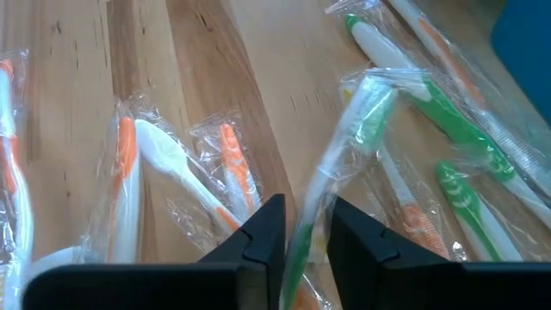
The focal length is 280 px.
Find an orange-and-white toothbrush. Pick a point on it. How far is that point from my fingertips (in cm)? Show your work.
Where the fingertips would meet: pixel (308, 202), depth ≈ 10.9 cm
Orange-and-white toothbrush: pixel (239, 184), depth ≈ 13.7 cm
Ahead = object depth - fingertip depth = 13.7 - 10.9 = 2.8 cm
Right of the fingertips ≈ -3.1 cm
Down from the fingertips ≈ -0.4 cm
Distance = sqrt(ahead^2 + right^2 + down^2) = sqrt(2.8^2 + (-3.1)^2 + (-0.4)^2) = 4.2 cm
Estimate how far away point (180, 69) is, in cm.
17.2
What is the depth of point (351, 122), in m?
0.135
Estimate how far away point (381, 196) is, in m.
0.128
